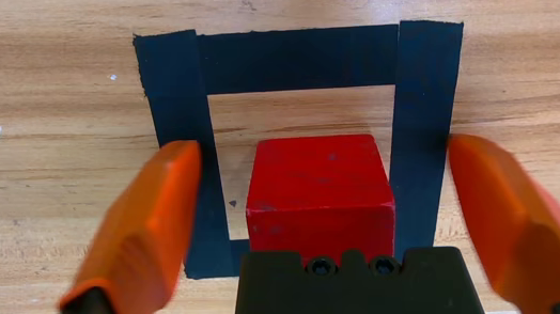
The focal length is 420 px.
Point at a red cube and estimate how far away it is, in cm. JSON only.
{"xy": [321, 190], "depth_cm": 11.5}
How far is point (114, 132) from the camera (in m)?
0.146
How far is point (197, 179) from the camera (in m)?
0.139
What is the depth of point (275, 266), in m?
0.066
